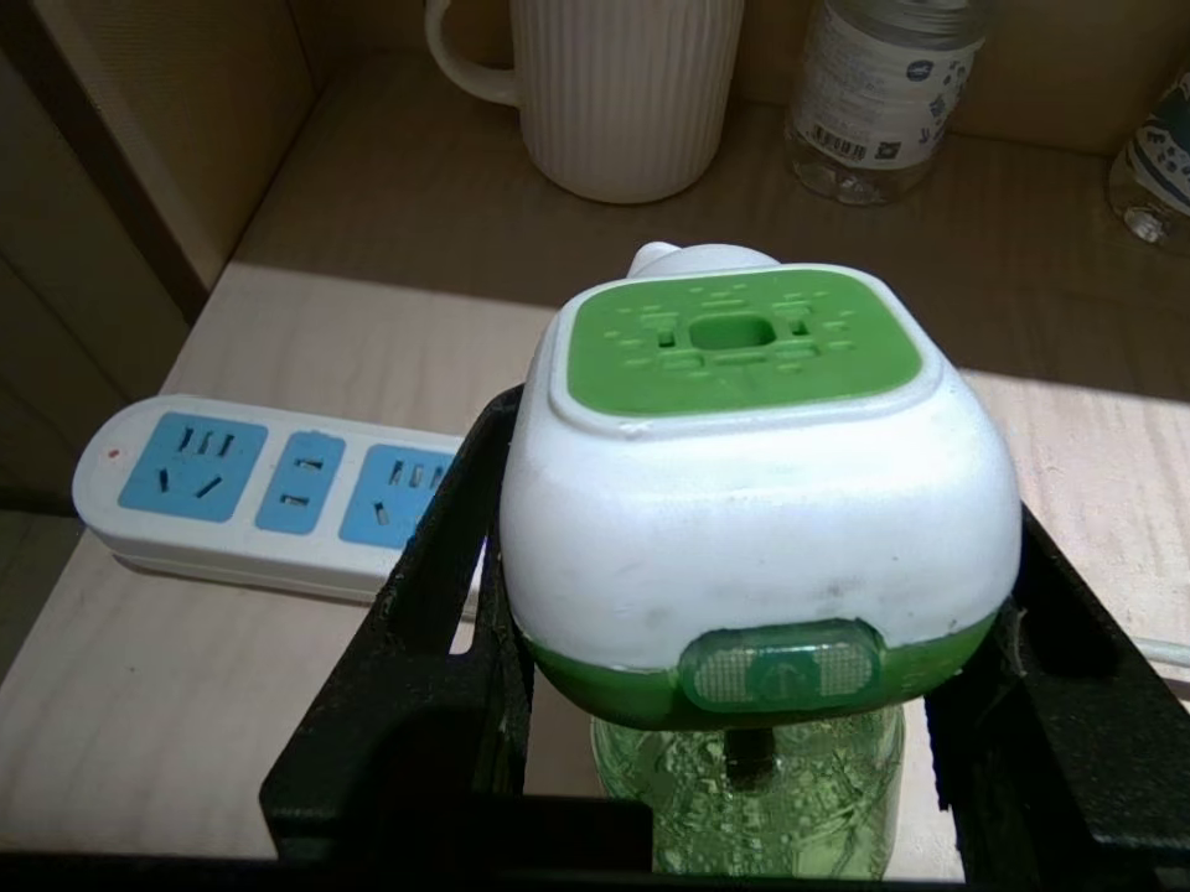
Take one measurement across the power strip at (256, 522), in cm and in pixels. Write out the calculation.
True size ~ 6.2 cm
Edge pixels: (248, 586), (273, 409)
Size in pixels = sqrt((273 - 248)**2 + (586 - 409)**2) = 179 px
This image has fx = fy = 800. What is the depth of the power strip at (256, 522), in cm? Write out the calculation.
Depth = focal length * true size / size in pixels = 800 * 6.2 / 179 = 27.7 cm
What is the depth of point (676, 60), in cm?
31.0
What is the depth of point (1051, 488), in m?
0.309
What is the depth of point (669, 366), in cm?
7.7
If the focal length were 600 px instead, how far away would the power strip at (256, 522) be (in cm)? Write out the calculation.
Depth = focal length * true size / size in pixels = 600 * 6.2 / 179 = 20.8 cm
